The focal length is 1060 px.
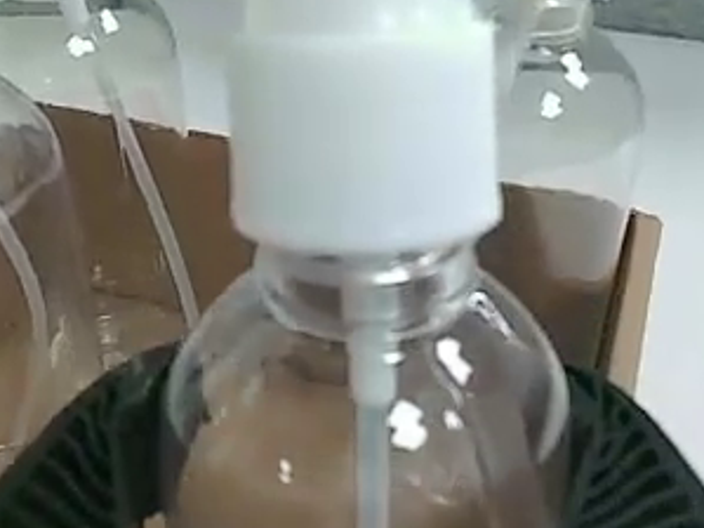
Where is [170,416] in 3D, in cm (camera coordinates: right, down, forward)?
(-2.0, 1.7, 12.0)

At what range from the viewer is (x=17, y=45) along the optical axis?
195 millimetres

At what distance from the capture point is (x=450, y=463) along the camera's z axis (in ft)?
0.354

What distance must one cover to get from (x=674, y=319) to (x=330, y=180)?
8.02 inches

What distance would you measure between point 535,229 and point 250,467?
97 millimetres

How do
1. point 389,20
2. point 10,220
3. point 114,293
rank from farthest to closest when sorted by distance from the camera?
point 114,293 > point 10,220 > point 389,20

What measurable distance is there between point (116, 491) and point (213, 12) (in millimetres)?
355

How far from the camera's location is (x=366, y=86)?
9.3cm

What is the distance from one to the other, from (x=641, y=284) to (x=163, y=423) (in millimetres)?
117

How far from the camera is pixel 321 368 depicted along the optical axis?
4.21 inches

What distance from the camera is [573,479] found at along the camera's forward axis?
114mm

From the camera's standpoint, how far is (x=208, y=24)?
17.01 inches

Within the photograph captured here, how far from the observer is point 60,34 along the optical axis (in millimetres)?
193

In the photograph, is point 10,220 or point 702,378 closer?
point 10,220

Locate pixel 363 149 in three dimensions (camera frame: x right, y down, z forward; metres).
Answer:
(0.001, -0.010, 0.095)

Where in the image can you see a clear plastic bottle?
(366, 493)

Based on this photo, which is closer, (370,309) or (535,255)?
(370,309)

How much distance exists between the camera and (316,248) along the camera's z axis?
99 mm
